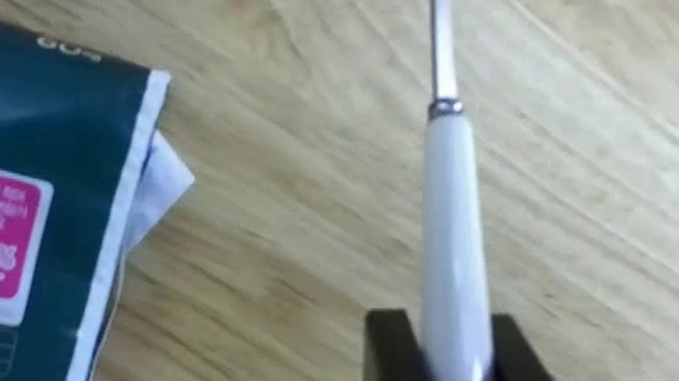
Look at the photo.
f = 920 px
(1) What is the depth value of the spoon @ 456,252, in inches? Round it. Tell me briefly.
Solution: The camera is separated from the spoon @ 456,252 by 7in.
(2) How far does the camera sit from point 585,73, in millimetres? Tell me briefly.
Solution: Point 585,73 has a depth from the camera of 249mm.
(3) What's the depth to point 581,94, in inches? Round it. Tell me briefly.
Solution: The camera is separated from point 581,94 by 10in.
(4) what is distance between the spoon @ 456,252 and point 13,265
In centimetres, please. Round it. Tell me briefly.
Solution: The distance separating the spoon @ 456,252 and point 13,265 is roughly 10cm.
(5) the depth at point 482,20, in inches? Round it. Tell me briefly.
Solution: In camera coordinates, point 482,20 has a depth of 9in.
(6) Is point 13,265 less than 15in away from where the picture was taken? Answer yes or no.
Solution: Yes
